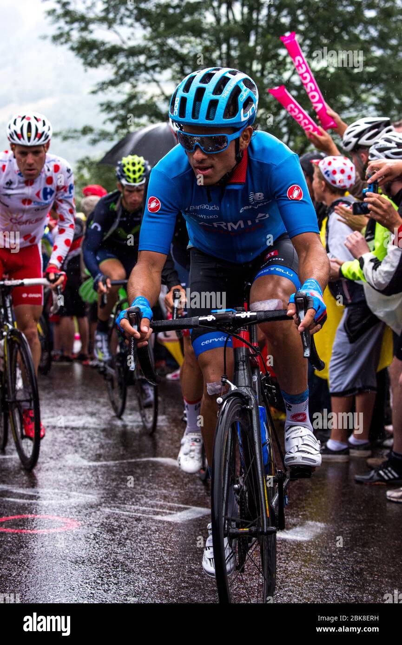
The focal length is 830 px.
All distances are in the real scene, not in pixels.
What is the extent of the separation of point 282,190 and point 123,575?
6.82 feet

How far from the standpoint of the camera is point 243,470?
138 inches

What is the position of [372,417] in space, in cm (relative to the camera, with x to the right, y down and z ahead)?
(155, 86, 753)

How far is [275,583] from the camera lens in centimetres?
386

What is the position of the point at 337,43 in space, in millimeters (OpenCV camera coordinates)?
(3422, -7013, 20891)

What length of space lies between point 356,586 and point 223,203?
1.99 metres

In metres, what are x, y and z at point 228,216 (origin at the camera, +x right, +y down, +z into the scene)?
(0.13, -0.50, 3.90)

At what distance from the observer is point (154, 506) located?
5.57 meters

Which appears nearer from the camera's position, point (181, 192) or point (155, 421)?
point (181, 192)

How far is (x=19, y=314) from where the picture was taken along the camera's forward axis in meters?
6.99

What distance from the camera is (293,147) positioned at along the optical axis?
22.5m

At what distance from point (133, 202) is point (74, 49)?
53.8 ft

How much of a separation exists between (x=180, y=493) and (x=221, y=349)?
7.76ft

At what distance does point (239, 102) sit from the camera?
3602mm

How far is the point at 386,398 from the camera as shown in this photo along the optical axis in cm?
791

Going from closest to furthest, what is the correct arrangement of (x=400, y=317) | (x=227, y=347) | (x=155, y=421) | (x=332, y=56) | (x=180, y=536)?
(x=227, y=347), (x=180, y=536), (x=400, y=317), (x=155, y=421), (x=332, y=56)

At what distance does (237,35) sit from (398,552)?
62.6 feet

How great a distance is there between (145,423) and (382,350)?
2.44 metres

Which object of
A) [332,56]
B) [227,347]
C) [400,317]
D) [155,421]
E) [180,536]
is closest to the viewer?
[227,347]

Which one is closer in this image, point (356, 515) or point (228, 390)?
point (228, 390)

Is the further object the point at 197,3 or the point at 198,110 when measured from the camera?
the point at 197,3

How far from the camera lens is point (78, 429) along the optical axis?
27.4ft

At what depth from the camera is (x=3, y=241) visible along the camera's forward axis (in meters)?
6.90
